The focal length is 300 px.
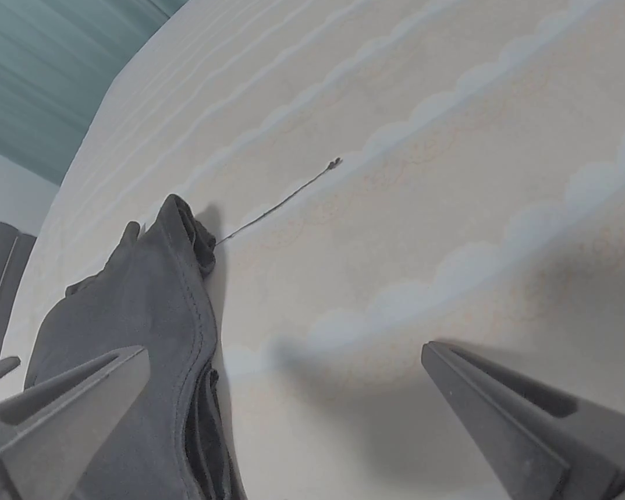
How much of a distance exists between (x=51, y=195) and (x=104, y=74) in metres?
1.129

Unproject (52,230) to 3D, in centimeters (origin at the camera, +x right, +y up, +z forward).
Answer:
(-56.3, 2.2, 51.5)

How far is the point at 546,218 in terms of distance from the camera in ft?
0.303

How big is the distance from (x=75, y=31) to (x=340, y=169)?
177.4 centimetres

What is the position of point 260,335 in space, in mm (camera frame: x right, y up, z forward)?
(-24, -41, 141)

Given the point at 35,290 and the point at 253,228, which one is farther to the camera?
the point at 35,290

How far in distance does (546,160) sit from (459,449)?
10.4cm

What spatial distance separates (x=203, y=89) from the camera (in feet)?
0.985

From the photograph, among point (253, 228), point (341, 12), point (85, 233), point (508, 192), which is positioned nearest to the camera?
point (508, 192)

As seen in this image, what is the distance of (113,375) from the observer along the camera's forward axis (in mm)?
72

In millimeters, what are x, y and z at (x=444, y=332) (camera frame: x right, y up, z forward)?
(46, -29, 101)

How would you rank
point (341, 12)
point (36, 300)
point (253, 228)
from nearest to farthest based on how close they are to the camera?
1. point (253, 228)
2. point (341, 12)
3. point (36, 300)

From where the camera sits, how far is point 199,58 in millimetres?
365

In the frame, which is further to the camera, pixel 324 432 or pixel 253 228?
pixel 253 228

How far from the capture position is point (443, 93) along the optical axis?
131 millimetres

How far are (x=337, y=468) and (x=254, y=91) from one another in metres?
0.258

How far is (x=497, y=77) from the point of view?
117mm

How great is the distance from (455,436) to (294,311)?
80mm

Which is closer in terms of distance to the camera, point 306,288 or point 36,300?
point 306,288

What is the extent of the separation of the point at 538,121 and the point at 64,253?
56.0cm

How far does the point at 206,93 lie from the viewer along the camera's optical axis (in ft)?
0.957

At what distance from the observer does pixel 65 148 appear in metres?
1.548

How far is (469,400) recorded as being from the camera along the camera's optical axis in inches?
2.85
